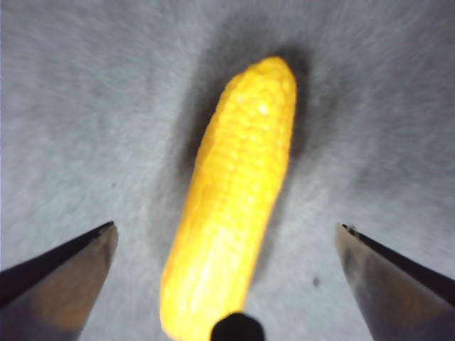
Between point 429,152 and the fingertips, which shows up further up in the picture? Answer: Point 429,152 is further up in the picture.
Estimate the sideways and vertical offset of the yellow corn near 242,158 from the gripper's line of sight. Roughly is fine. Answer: To center the yellow corn near 242,158 on the tool axis, the gripper moves 0.00 meters right and 0.03 meters up.
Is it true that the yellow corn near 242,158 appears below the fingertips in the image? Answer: No.
